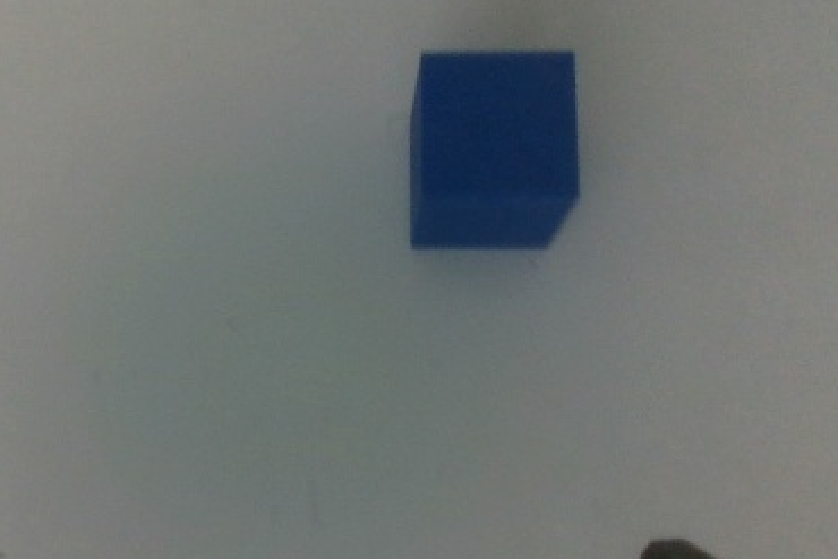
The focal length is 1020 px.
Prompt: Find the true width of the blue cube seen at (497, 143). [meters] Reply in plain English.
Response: The estimated width of the blue cube seen at (497, 143) is 0.051 meters.

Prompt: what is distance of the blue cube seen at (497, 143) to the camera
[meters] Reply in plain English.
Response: In this image, the depth of the blue cube seen at (497, 143) is roughly 0.323 meters.

